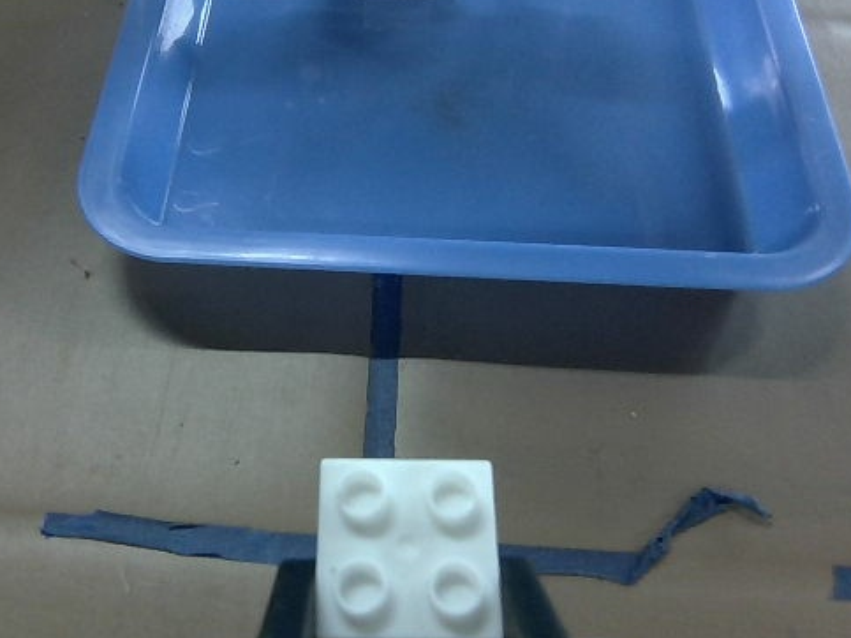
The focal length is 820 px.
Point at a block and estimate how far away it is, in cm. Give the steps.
Position in the image: (406, 570)
Edge pixels: (318, 556), (495, 556)
Apparent size = 495 - 318 = 177 px
Real size: about 3.1 cm
Distance from the camera = focal length * real size / apparent size = 820 * 3.1 / 177 = 14.4 cm
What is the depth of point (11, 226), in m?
0.312
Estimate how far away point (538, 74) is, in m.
0.346
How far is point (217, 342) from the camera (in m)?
0.284
